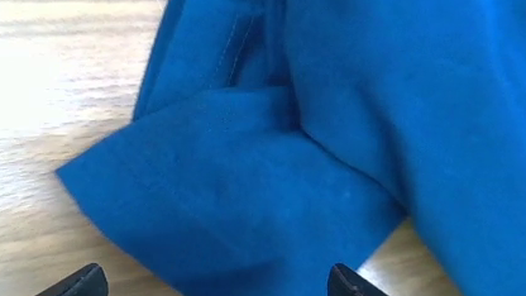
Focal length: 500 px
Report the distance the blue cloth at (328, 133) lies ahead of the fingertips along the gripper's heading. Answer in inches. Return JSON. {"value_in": 1.9}
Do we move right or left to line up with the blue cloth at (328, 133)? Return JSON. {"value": "right"}
